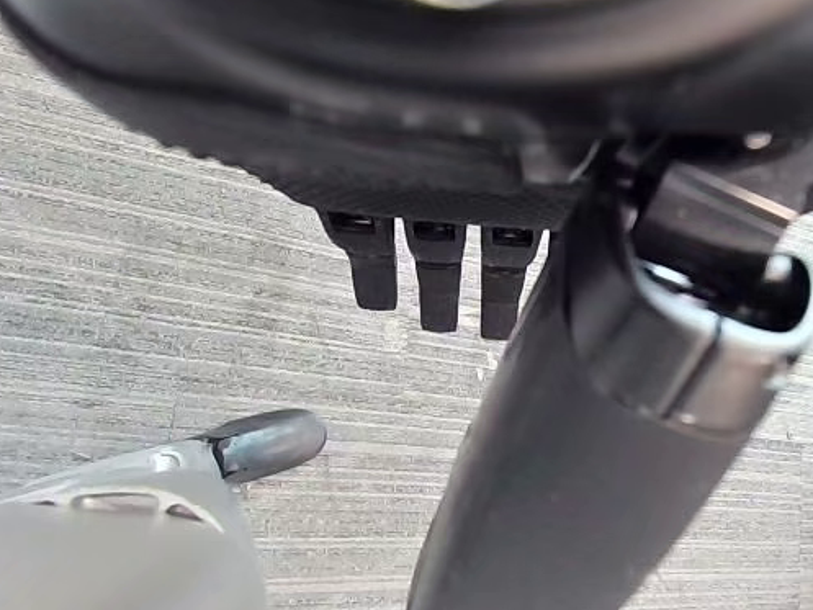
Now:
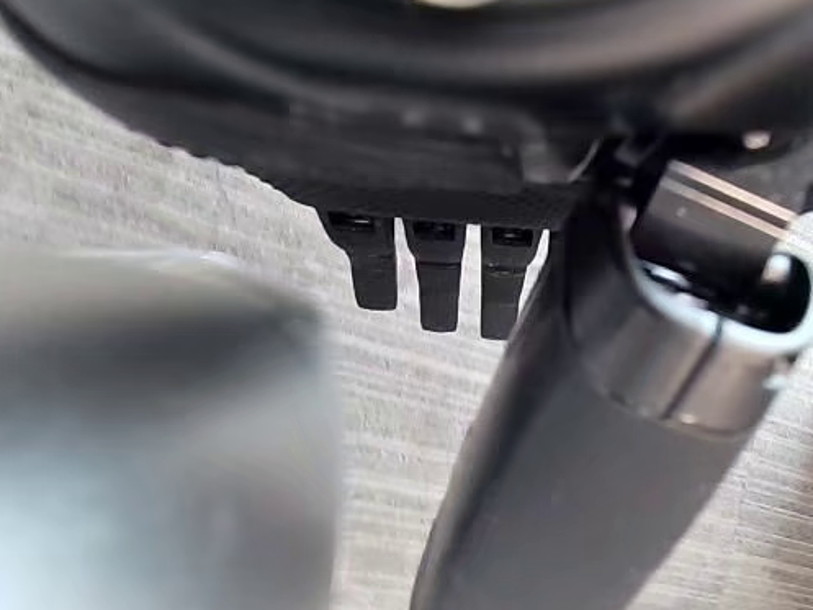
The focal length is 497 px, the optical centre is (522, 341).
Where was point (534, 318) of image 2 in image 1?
on the gripper
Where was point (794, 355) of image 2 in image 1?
on the gripper
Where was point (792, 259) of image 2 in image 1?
on the gripper
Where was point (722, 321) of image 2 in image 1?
on the gripper
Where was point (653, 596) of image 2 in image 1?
out of view
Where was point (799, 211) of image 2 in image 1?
on the gripper
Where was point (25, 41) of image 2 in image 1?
on the gripper
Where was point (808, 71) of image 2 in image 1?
on the gripper
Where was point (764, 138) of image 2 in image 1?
on the gripper
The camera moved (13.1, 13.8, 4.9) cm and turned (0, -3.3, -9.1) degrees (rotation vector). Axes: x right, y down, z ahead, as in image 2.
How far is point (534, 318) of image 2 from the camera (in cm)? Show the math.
Same point in image 1: it moves with the camera, so can't triangulate
Estimated depth ≈ 6.8 cm
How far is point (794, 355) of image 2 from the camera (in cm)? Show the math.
Same point in image 1: it moves with the camera, so can't triangulate
Estimated depth ≈ 5.5 cm
